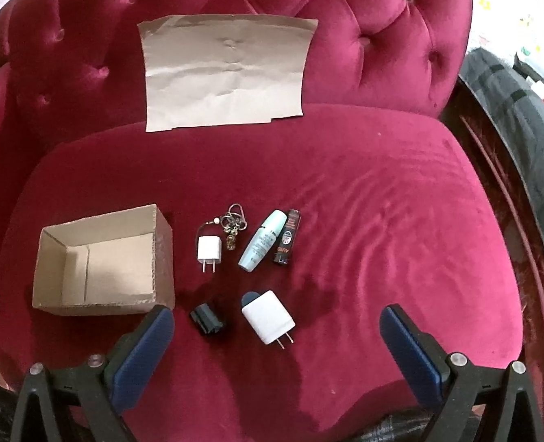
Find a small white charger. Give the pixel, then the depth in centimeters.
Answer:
(209,249), 30.1 centimeters

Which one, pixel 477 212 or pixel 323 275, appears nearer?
pixel 323 275

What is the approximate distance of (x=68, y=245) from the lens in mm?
302

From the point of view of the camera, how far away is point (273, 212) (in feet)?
1.08

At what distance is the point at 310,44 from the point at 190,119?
26.7 centimetres

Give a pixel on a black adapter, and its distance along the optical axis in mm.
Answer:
[207,320], 254 mm

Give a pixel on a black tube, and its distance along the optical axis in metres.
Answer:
(288, 243), 0.319 metres

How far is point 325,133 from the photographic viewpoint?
0.43m

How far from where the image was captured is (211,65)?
1.276ft

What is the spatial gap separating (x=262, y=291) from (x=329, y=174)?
20.8 cm

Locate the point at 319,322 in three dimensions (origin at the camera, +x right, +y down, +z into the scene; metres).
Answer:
(0.058, 0.124, 0.285)

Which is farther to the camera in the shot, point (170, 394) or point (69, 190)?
point (69, 190)

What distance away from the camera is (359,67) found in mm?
428

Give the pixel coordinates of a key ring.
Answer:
(235, 223)

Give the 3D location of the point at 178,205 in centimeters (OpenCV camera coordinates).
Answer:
(-13.7, -2.3, 35.1)

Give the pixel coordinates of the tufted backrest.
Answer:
[365, 13]

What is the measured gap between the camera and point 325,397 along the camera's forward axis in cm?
24.1

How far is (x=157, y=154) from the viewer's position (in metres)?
0.40

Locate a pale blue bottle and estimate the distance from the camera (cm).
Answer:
[263, 245], 30.7 cm

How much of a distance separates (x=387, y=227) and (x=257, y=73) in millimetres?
360

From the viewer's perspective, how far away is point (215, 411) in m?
0.23

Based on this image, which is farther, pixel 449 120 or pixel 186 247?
pixel 449 120

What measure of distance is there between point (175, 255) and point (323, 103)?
41.1 cm
